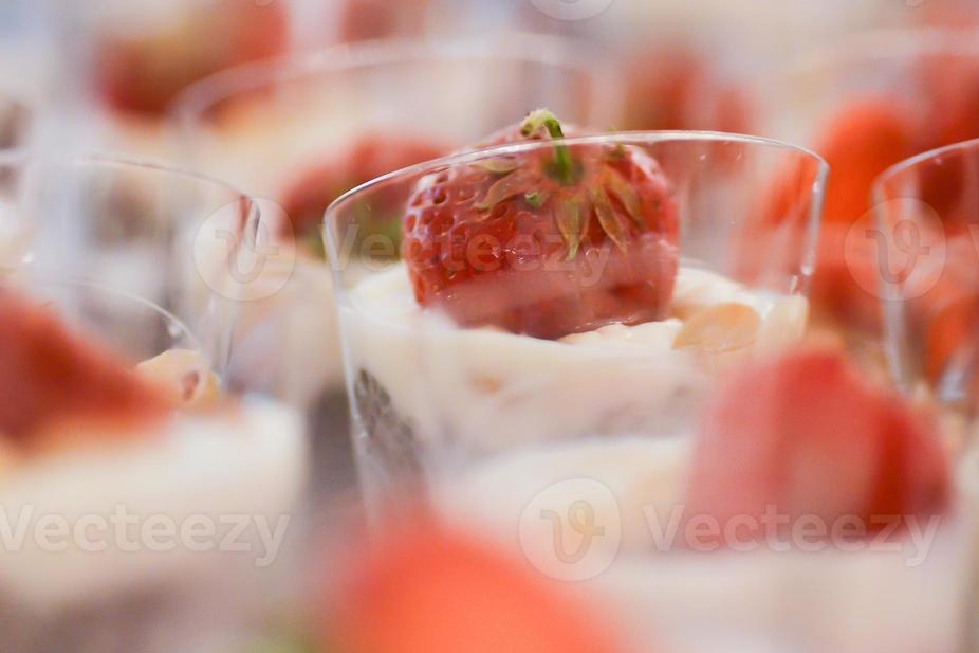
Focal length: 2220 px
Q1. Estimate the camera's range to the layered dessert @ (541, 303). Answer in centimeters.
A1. 27.3

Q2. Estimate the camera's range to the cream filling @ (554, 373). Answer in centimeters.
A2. 26.0

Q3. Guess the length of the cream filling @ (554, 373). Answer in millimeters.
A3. 54

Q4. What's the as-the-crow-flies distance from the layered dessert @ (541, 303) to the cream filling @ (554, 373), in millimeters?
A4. 16

